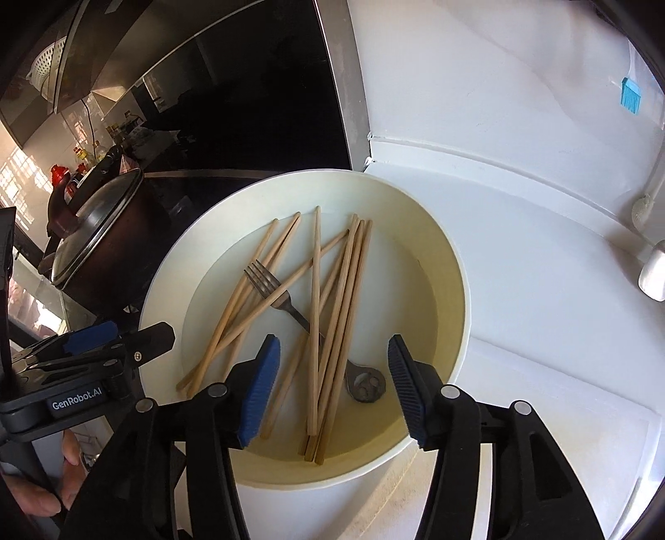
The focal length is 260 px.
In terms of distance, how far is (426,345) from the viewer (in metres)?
0.199

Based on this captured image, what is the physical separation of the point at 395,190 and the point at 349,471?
22.3 cm

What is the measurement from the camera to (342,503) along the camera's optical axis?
156 mm

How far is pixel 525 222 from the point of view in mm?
269

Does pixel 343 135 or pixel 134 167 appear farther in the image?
pixel 134 167

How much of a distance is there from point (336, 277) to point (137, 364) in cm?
18.7

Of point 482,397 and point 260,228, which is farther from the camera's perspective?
point 260,228

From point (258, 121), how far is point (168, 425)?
1.304ft

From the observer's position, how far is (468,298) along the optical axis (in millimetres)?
153

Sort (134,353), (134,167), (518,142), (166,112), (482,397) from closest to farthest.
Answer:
(134,353)
(482,397)
(518,142)
(166,112)
(134,167)

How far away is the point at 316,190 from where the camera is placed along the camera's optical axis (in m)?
0.274

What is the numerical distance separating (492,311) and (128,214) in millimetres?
392

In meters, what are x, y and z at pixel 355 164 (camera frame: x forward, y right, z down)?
(0.344, 0.031, -0.174)

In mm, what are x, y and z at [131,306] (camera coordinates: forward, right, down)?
(246, -256, 29)

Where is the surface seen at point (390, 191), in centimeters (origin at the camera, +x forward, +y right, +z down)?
(22.6, 5.3, -8.7)

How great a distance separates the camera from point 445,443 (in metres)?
0.055

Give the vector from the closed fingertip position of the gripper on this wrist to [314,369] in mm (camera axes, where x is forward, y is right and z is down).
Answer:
(62, -16, 30)

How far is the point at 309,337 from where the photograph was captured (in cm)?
21.1

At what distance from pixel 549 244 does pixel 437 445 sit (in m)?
0.327

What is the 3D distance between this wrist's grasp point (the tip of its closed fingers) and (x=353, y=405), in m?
0.082

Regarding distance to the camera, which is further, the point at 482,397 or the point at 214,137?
the point at 214,137

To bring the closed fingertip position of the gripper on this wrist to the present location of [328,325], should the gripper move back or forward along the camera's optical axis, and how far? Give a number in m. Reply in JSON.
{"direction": "forward", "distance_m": 0.083}

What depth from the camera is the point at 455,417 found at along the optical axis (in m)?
0.061

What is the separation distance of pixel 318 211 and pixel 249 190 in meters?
0.084

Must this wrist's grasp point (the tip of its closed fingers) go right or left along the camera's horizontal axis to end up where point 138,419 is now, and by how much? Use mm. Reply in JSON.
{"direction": "left", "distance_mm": 62}

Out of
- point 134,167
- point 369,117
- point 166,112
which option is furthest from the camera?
point 134,167

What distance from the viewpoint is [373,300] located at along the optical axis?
0.754 ft
